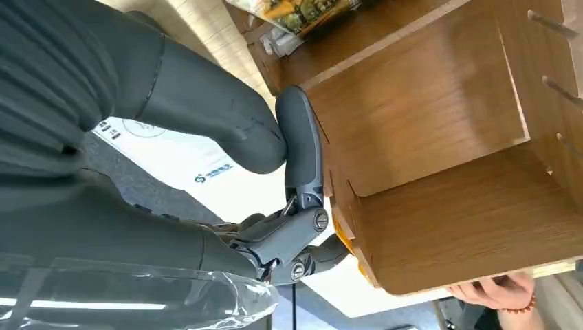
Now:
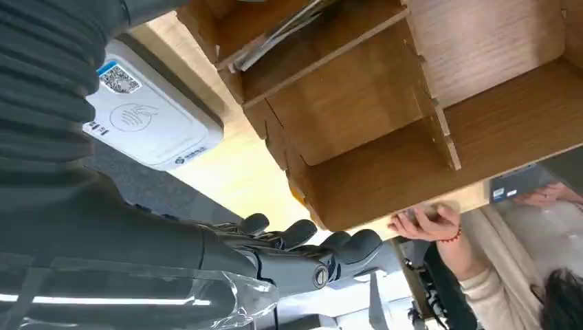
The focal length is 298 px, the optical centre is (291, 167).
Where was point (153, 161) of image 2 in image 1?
[169, 176]
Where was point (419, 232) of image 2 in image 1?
[480, 296]
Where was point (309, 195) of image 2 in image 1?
[359, 237]
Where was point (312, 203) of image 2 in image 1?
[362, 247]
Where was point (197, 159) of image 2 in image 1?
[222, 181]
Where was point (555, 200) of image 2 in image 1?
out of view
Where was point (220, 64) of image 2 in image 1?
[251, 33]
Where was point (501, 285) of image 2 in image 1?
out of view
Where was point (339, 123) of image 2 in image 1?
[405, 141]
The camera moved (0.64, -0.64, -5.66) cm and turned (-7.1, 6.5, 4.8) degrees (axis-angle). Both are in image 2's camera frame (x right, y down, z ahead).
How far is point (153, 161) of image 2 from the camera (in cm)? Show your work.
Same point in image 1: (169, 176)
Lens distortion: small
Corrected for the turn = (169, 176) rotated by (7.1, -6.5, -4.8) degrees = (127, 151)
Disparity in x = 127 - 153 = -26 px
Pixels from centre = 127 - 291 = -164 px
Depth = (focal length * move right - pixels from centre * move ahead) / disparity = (298 * 0.64 - (-164) * (-5.66)) / (-26) = (190.72 - 928.24) / (-26) = -737.52 / (-26) = 28.4 cm
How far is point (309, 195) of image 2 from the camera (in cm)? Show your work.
Same point in image 1: (359, 237)
Lens distortion: small
Corrected for the turn = (359, 237) rotated by (7.1, -6.5, -4.8) degrees = (327, 194)
Disparity in x = 327 - 309 = 18 px
Pixels from centre = 327 - 291 = 36 px
Depth = (focal length * move right - pixels from centre * move ahead) / disparity = (298 * 0.64 - 36 * (-5.66)) / 18 = (190.72 - (-203.76)) / 18 = 394.48 / 18 = 21.9 cm
